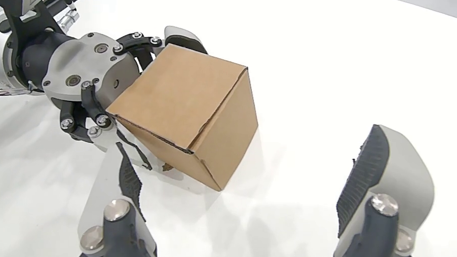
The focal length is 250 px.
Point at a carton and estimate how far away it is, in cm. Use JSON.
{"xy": [192, 110], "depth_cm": 17.4}
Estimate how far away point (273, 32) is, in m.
0.329
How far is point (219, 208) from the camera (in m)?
0.219
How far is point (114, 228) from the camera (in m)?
0.078
